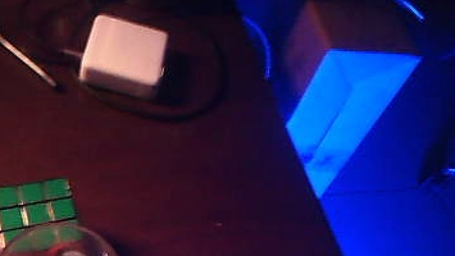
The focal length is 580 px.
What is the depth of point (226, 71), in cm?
64.0
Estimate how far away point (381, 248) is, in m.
1.493
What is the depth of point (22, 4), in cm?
63.6
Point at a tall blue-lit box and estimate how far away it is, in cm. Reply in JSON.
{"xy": [349, 59], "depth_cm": 65.5}
